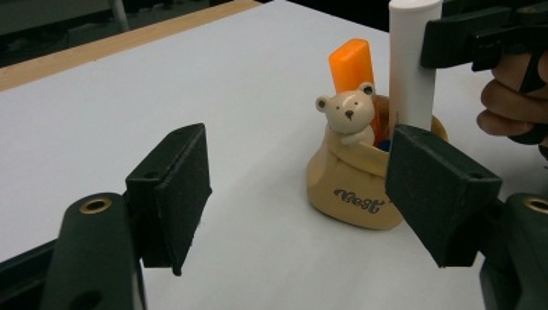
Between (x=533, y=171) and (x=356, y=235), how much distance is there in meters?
0.209

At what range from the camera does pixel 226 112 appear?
1.073ft

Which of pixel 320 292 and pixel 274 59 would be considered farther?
pixel 274 59

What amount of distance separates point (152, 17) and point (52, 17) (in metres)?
0.779

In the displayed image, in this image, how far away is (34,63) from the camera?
408 mm

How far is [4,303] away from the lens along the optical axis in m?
0.059

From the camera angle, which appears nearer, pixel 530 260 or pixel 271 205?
pixel 530 260

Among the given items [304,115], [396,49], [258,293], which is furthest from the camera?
[304,115]

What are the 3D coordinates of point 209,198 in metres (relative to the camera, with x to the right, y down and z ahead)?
(-0.051, 0.035, 0.240)

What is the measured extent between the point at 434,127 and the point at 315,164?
0.282ft

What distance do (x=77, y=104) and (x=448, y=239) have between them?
357mm

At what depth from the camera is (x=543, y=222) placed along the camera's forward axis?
0.062m

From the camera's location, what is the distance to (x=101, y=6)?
1.587 metres

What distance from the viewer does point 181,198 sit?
7.9 centimetres

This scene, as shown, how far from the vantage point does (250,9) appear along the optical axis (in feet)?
1.898

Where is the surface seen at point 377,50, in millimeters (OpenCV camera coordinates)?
(163, -164, 476)

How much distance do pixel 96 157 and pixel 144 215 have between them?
23.1 cm

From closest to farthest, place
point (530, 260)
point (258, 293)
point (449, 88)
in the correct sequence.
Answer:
point (530, 260)
point (258, 293)
point (449, 88)

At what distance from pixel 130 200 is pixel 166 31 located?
1.680 ft

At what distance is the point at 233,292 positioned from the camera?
18.7 centimetres

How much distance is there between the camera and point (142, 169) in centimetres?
7.4

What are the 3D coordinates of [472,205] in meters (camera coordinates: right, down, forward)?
(0.048, 0.012, 0.073)

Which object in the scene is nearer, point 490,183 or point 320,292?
point 490,183
